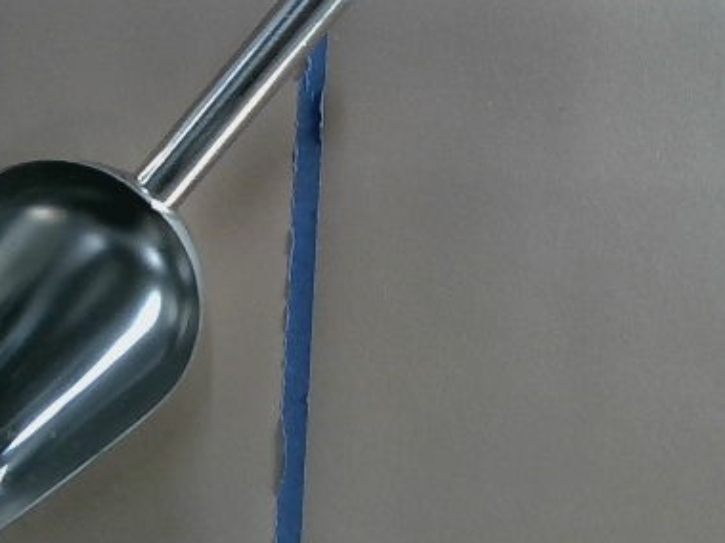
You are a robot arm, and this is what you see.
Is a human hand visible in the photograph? No, none is visible.
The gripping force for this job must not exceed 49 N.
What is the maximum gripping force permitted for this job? 49 N
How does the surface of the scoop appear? The scoop appears shiny and silver in colour.
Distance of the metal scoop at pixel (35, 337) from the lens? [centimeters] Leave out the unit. 30.4
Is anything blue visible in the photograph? Yes, a blue strip.
